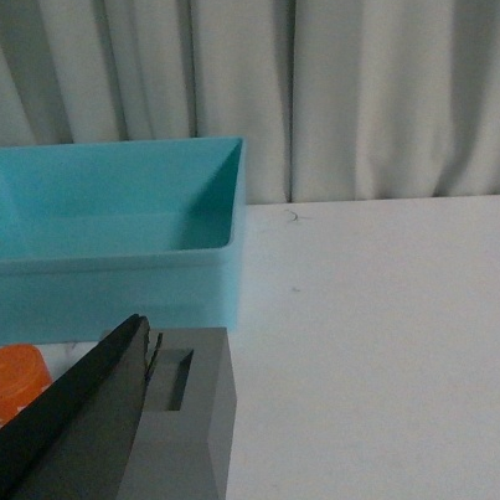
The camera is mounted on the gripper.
If tape were laid horizontally from the left edge of the picture, which would it reach only using more tape, the rectangular-recess cube @ 189,413 or the cylinder @ 10,387?
the rectangular-recess cube

Suppose a pointer is wrongly resting on the cylinder @ 10,387 instead of the rectangular-recess cube @ 189,413. To fix it, should it slide left or right in the picture?
right

